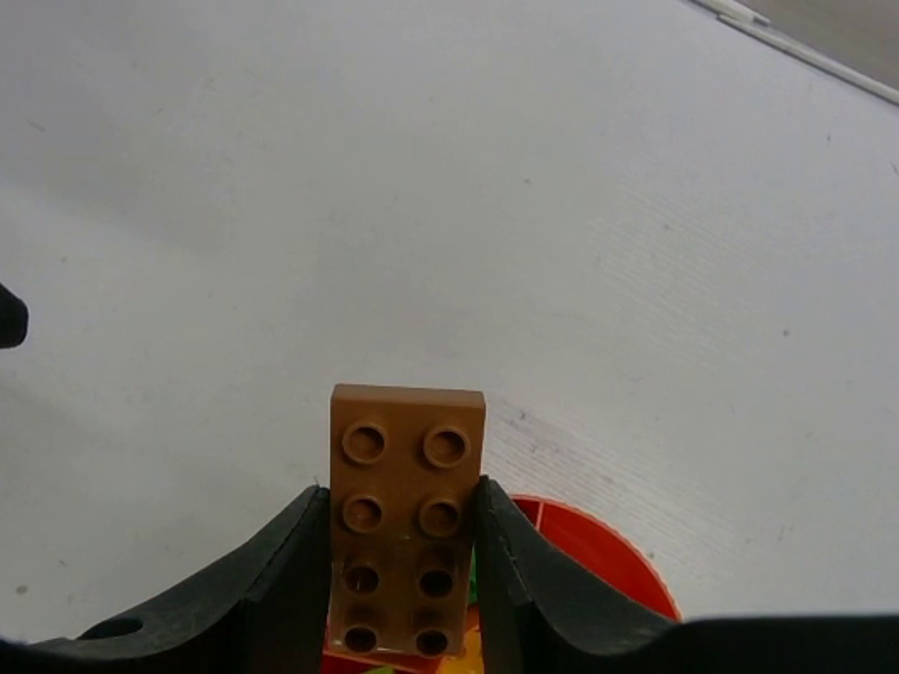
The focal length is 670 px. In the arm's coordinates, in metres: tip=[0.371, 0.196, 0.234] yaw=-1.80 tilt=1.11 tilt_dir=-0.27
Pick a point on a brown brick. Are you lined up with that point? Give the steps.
Brown brick: at (403, 508)
Going straight down, the gripper lands at: (404, 497)
Offset right in the picture ≈ 0.000 m
Offset up in the picture ≈ -0.003 m
Picture right, in the arm's axes = (cos(yaw), sin(yaw)) = (cos(-1.80), sin(-1.80)) = (-0.227, -0.974)
Picture up, in the arm's axes = (-sin(yaw), cos(yaw)) = (0.974, -0.227)
Move = offset right * picture right + offset up * picture up = 0.000 * (-0.227, -0.974) + (-0.003) * (0.974, -0.227) = (-0.003, 0.001) m
Goal = tip + move = (0.371, 0.196) + (-0.003, 0.001) = (0.368, 0.197) m
Distance to move = sqrt((-0.003)^2 + 0.001^2) = 0.003 m
Lined up (within 0.02 m)? 0.003 < 0.02, so yes
